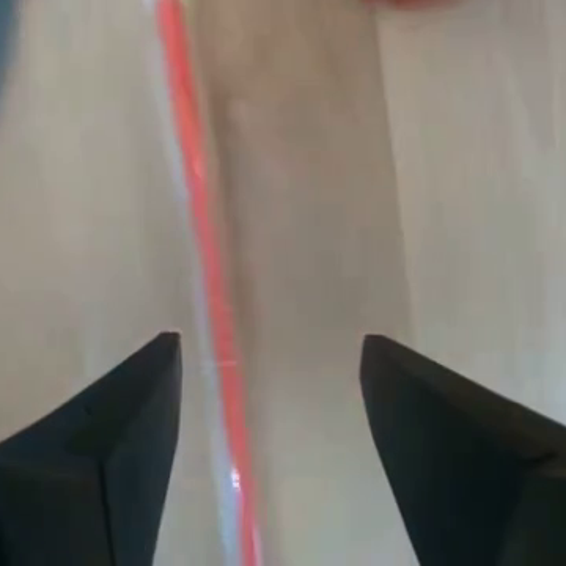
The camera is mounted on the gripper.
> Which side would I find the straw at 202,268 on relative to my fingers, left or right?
left
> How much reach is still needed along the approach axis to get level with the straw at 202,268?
2.6 in
